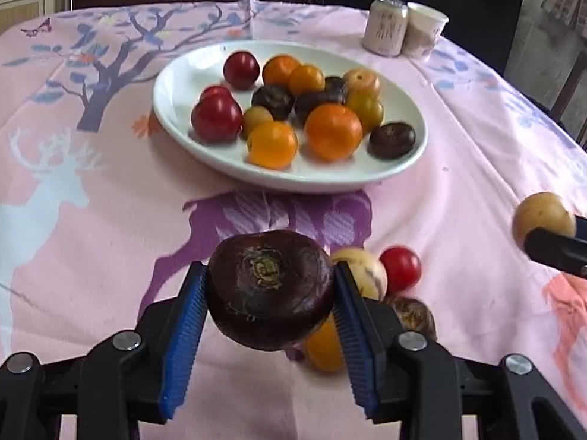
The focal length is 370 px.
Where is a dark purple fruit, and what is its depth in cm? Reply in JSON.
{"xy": [270, 296], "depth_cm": 10.4}
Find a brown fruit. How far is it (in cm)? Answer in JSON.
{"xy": [413, 316], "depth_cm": 18.2}
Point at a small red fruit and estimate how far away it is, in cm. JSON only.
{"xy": [400, 268], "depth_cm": 20.9}
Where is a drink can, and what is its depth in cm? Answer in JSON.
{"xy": [385, 23], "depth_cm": 50.8}
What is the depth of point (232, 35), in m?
0.518
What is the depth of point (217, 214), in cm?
25.0
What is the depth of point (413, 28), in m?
0.521
